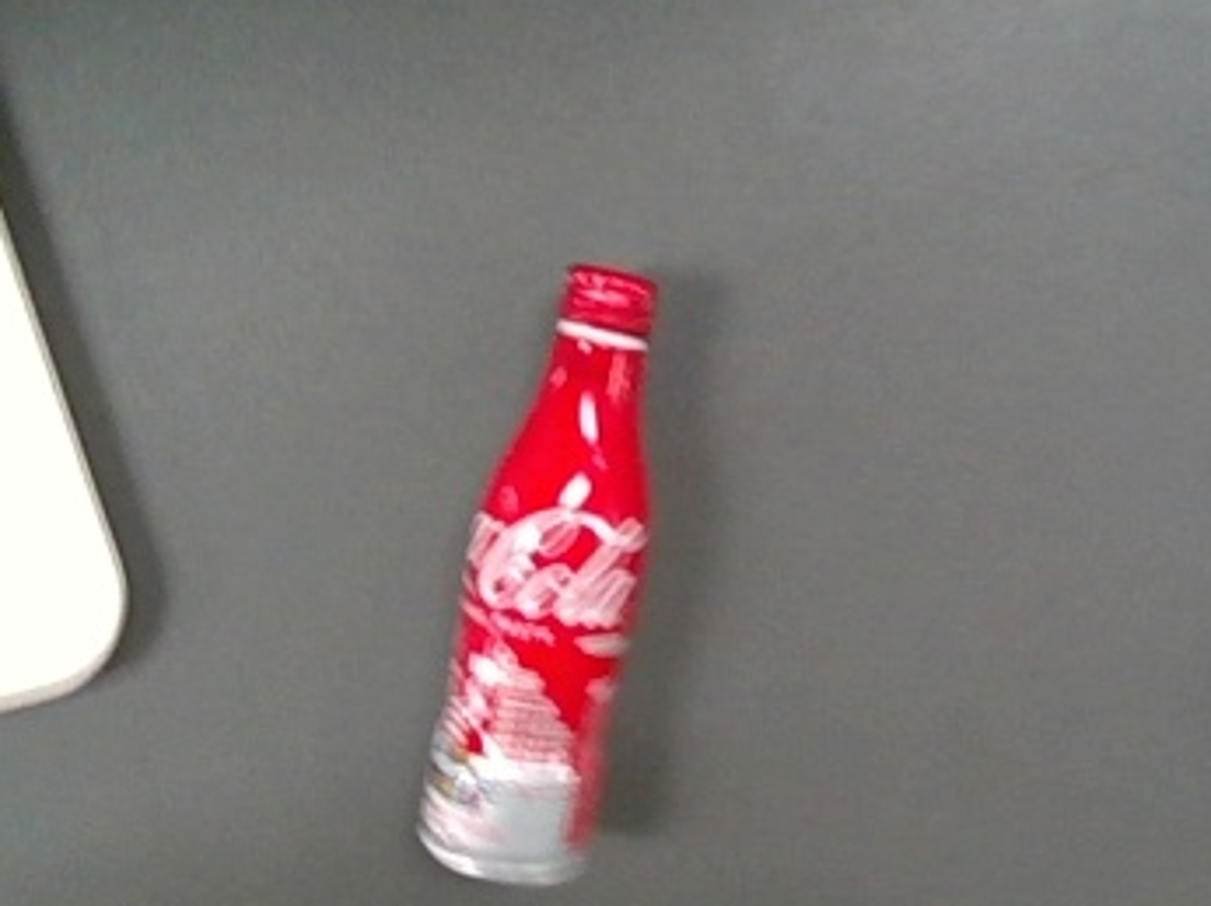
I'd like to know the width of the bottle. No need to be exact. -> ~5cm.
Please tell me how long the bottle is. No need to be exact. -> ~19cm.
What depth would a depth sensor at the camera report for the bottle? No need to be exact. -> ~39cm.
